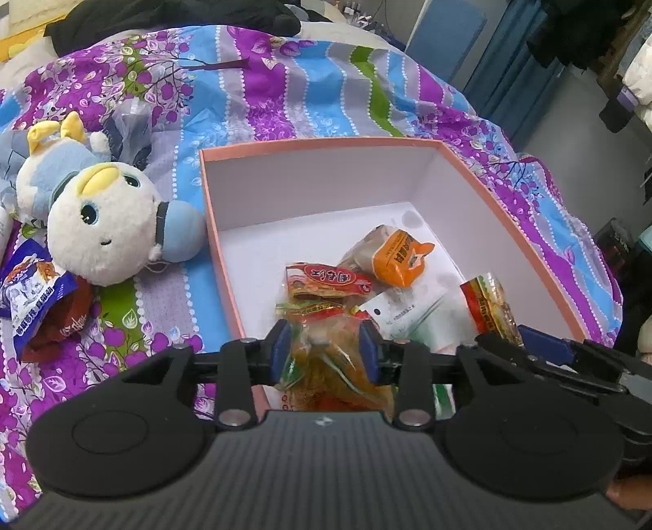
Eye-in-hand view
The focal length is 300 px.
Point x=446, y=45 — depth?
123.0 cm
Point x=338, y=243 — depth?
38.1 cm
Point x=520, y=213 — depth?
53.6 cm
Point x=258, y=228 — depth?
36.4 cm
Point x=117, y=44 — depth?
34.6 cm
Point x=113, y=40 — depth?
38.3 cm
